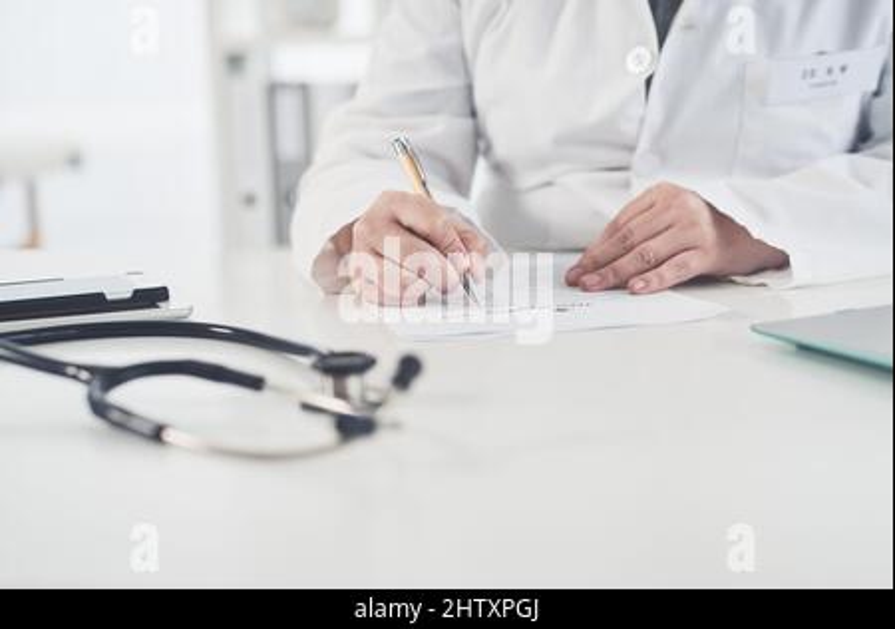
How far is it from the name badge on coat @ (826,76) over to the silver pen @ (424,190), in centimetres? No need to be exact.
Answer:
36
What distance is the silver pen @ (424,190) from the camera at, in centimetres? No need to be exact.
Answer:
117
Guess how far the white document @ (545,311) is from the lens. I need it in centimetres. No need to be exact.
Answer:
105
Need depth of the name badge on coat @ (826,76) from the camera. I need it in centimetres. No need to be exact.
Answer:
128
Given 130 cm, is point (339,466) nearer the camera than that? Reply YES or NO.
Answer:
YES
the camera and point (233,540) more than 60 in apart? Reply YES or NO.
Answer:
NO
